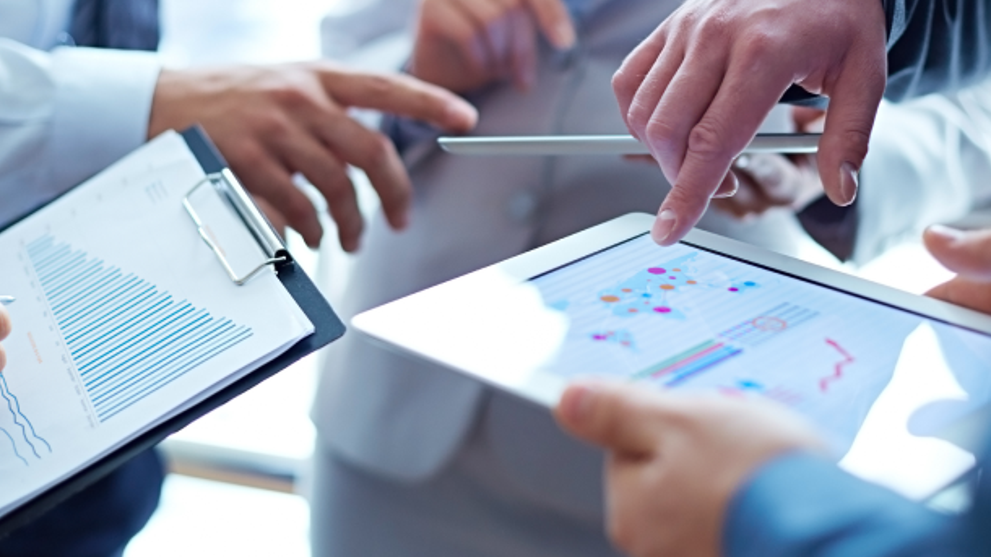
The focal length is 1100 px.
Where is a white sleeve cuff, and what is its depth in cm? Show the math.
Pixel: (98, 109)
Endpoints: (62, 189), (122, 51)
Size in the image = sqrt((122 - 62)^2 + (189 - 51)^2) = 150 px
Physical size ≈ 8.3 cm
Distance from the camera = focal length * physical size / size in the image = 1100 * 8.3 / 150 = 60.9 cm
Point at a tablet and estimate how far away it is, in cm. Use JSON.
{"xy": [727, 341], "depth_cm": 38.4}
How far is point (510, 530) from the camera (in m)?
0.713
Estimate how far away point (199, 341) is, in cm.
42.0
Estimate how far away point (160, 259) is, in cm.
47.1
